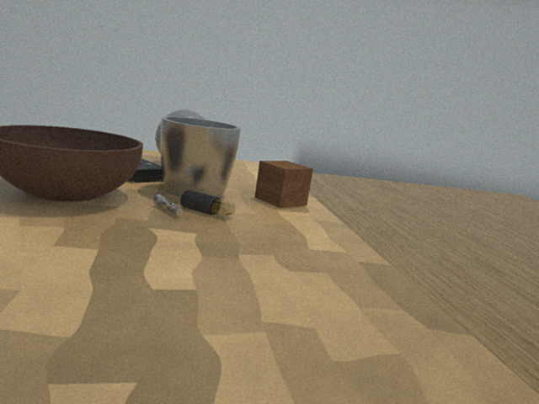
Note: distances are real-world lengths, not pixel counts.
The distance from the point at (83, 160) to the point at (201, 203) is 0.093m.
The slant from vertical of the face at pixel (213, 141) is 3 degrees.
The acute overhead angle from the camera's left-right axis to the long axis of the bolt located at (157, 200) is 50 degrees.
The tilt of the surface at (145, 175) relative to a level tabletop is 90 degrees.
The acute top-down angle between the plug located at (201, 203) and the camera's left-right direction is 25 degrees.
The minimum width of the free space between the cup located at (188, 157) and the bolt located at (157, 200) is 0.032m.
